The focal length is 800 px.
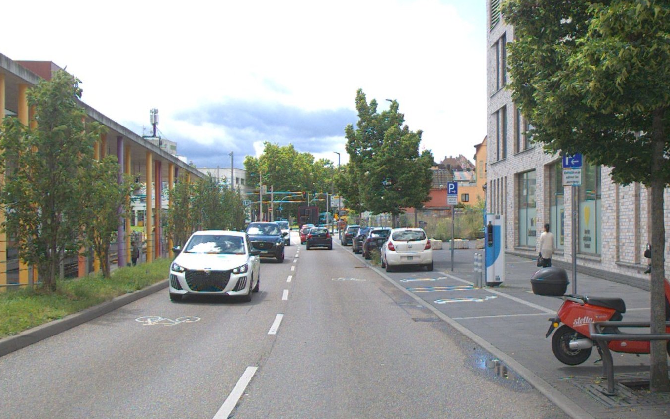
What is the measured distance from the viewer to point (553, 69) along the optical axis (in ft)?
25.5

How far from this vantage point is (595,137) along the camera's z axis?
28.3ft

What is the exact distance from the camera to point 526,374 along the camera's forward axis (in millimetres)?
8577

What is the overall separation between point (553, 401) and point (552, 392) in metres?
0.42

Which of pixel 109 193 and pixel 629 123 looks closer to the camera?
pixel 629 123

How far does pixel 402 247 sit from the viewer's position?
2802cm

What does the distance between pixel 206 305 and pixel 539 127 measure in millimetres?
9662

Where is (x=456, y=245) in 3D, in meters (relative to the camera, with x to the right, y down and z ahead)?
(7.13, 2.02, 46.16)

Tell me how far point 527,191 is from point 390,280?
12931 millimetres

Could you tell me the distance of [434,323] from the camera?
13.6 m

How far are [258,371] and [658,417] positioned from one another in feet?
14.3

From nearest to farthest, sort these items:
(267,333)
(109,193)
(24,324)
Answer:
1. (24,324)
2. (267,333)
3. (109,193)

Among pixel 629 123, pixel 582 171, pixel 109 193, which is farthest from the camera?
pixel 109 193

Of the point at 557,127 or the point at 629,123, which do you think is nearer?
the point at 557,127

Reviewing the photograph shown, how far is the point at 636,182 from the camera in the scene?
7.96 metres

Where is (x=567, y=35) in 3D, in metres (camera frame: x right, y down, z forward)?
(2.35, -1.67, 7.94)

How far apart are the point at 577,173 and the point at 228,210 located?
32.0 metres

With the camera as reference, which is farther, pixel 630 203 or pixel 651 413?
pixel 630 203

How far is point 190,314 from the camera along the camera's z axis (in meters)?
14.8

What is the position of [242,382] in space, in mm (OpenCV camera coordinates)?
(-960, 1715, 8368)

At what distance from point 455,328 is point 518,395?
198 inches

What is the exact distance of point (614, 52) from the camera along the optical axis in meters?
6.04

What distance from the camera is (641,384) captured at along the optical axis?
25.9 feet
